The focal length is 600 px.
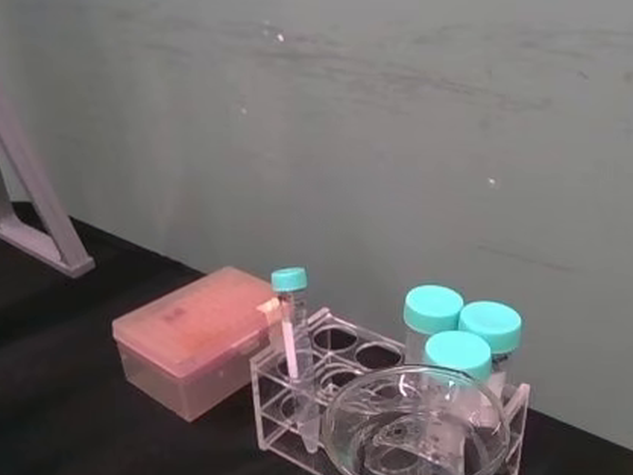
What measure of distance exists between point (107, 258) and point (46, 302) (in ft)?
0.301

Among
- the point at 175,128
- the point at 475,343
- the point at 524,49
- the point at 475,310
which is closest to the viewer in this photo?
the point at 475,343

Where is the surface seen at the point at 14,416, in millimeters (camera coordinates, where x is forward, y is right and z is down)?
(453, -219, 131)

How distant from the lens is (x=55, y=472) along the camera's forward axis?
0.402 metres

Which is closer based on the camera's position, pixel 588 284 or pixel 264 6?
pixel 588 284

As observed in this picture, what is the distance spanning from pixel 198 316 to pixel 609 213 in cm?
43.6

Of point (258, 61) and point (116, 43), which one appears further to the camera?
point (116, 43)

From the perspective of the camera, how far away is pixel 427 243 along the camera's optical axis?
2.557ft

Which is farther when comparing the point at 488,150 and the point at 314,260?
the point at 314,260

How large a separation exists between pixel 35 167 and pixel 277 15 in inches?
14.83

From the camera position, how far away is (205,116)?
971 mm

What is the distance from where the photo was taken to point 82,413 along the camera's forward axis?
0.452 metres

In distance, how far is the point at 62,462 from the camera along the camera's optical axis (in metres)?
0.411

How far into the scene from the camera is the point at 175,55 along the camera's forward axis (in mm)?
965

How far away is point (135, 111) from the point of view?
3.570 ft

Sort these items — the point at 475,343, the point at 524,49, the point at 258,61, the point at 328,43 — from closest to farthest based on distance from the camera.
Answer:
the point at 475,343 < the point at 524,49 < the point at 328,43 < the point at 258,61

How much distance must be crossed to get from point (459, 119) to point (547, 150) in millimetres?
110

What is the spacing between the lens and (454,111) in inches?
27.03

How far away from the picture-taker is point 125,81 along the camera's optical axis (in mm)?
1074

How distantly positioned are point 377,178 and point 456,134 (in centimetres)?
13.6

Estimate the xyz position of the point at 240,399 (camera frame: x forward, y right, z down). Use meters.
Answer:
(0.451, -0.056, 0.121)

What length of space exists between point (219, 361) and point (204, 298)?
6.9 centimetres

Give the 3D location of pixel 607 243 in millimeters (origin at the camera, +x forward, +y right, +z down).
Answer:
(624, 317, 6)
